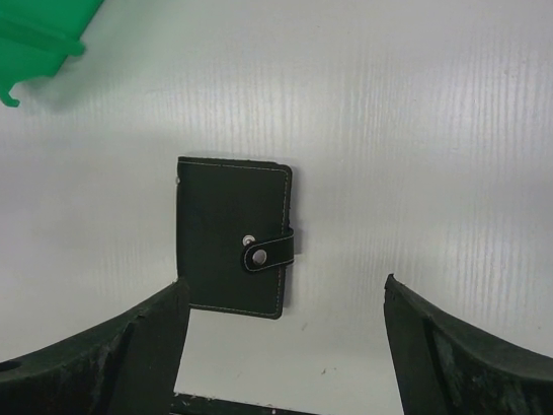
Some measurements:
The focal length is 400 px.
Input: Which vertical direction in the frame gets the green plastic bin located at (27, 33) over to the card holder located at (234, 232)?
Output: down
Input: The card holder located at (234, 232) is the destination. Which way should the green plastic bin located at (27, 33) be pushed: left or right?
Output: right
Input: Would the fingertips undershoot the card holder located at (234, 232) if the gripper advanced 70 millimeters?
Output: yes
